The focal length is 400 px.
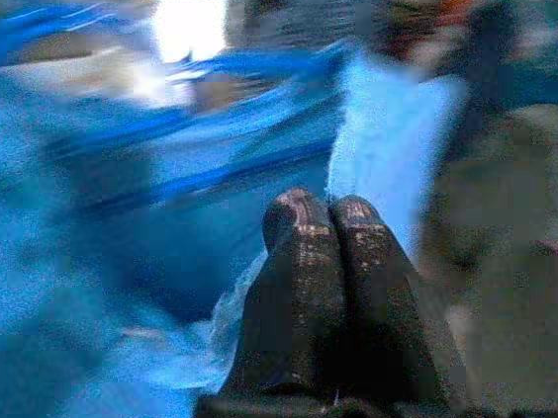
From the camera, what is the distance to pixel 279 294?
0.060 m

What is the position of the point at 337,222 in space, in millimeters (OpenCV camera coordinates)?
(12, 3, 83)

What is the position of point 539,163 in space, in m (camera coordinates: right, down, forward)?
(0.600, -0.105, 0.896)

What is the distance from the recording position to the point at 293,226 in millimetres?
77

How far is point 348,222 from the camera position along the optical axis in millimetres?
80

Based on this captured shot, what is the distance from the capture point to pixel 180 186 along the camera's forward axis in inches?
6.85

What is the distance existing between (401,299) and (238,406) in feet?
0.095

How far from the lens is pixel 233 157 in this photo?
0.172 meters

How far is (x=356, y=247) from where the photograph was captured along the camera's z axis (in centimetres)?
7.3

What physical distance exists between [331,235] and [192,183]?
0.111m

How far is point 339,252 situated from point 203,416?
0.036m

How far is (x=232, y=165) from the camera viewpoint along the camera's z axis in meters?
0.173

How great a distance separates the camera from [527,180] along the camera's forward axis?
3.035ft

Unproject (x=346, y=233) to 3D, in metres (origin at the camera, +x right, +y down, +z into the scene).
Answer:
(0.013, 0.005, 0.078)

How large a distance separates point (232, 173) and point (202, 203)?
0.018 meters

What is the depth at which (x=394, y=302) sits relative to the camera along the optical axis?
2.44 inches
